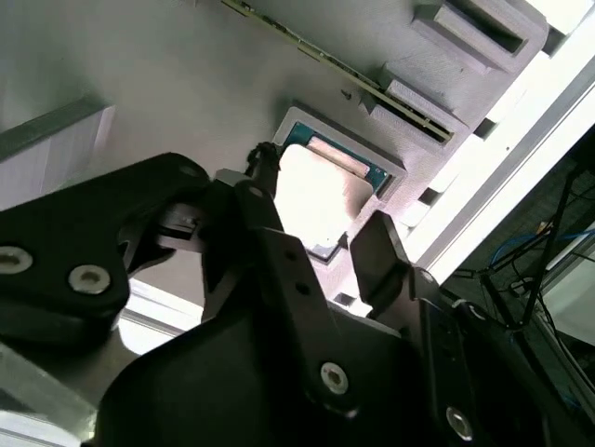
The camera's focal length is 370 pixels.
How much further away from here is point [178, 272] than point [478, 382]? Answer: roughly 12 cm
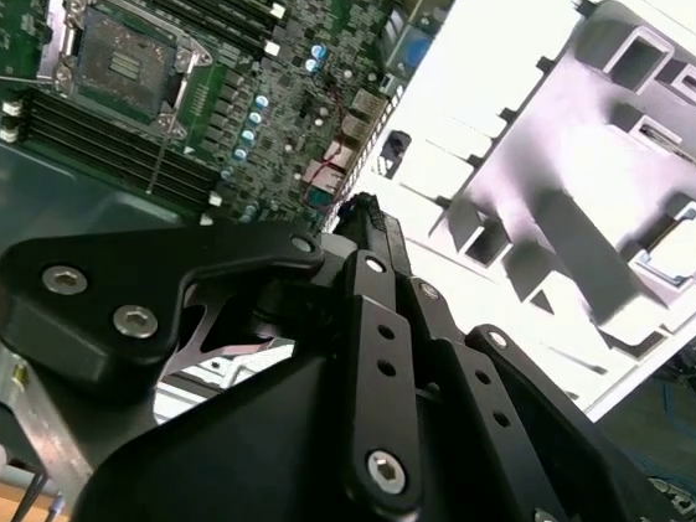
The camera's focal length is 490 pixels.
How much further away from here is point [603, 102] than point [639, 36]? Answer: roughly 6 cm
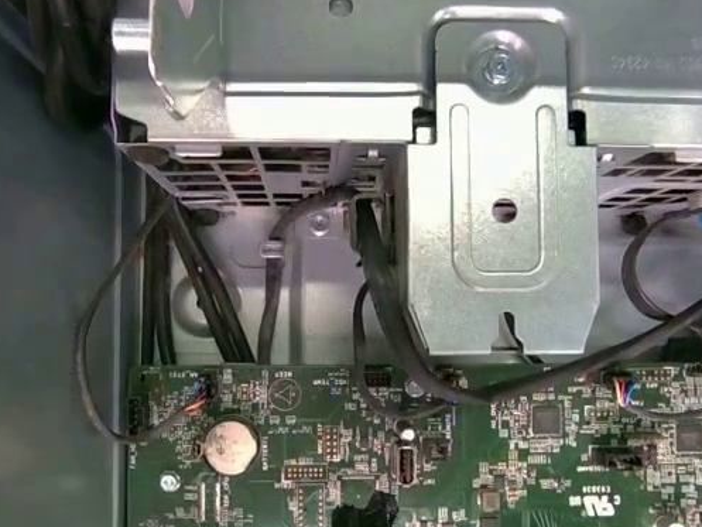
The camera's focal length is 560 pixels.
How much further away from here is point [68, 363] than point [223, 115]? Answer: roughly 2 cm
